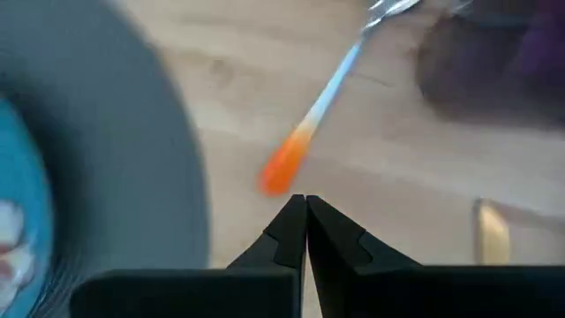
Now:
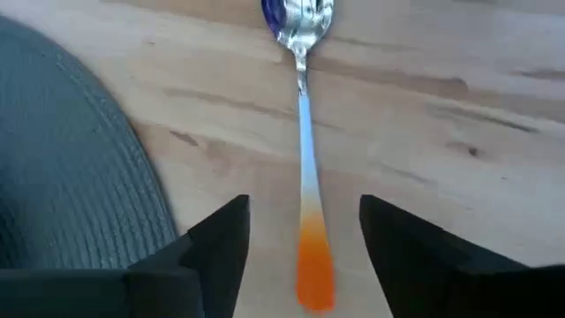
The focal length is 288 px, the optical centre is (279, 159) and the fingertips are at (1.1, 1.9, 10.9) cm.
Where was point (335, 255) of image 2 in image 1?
[306, 160]
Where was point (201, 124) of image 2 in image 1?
[216, 45]
